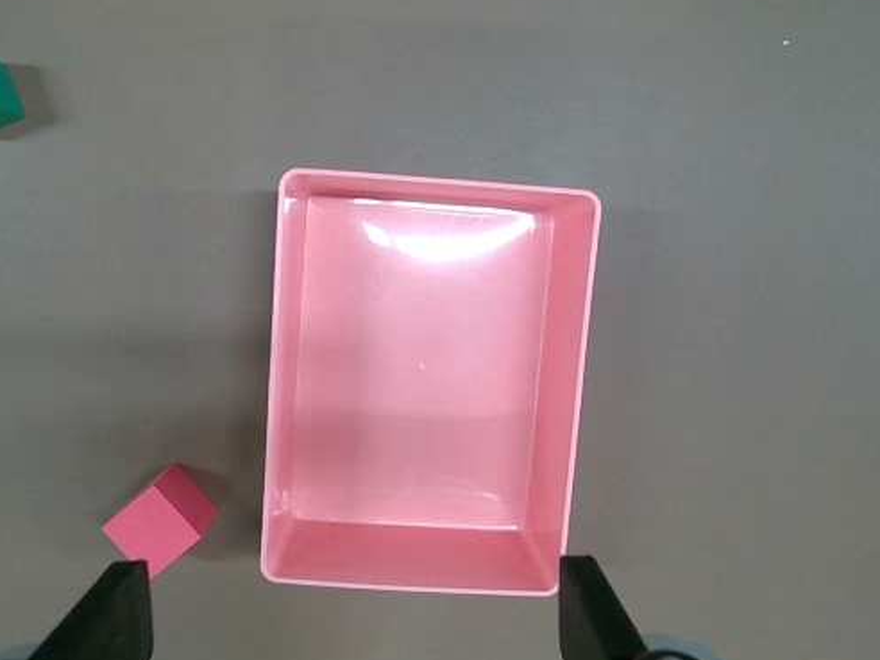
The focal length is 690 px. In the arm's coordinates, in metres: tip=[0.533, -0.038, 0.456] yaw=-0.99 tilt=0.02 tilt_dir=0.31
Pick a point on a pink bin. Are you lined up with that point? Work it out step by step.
Pink bin: at (576, 389)
Where the gripper would land: (381, 335)
Error right in the picture ≈ 0.152 m
Error up in the picture ≈ -0.035 m
Picture right, in the arm's axes = (cos(yaw), sin(yaw)) = (cos(-0.99), sin(-0.99)) = (0.549, -0.836)
Picture up, in the arm's axes = (-sin(yaw), cos(yaw)) = (0.836, 0.549)
Move = error right × picture right + error up × picture up = 0.152 × (0.549, -0.836) + (-0.035) × (0.836, 0.549) = (0.054, -0.146) m
Goal = tip + move = (0.533, -0.038) + (0.054, -0.146) = (0.587, -0.184) m
Distance to move = √(0.054² + (-0.146)²) = 0.156 m
Lined up (within 0.02 m)? 0.156 ≥ 0.02, so no
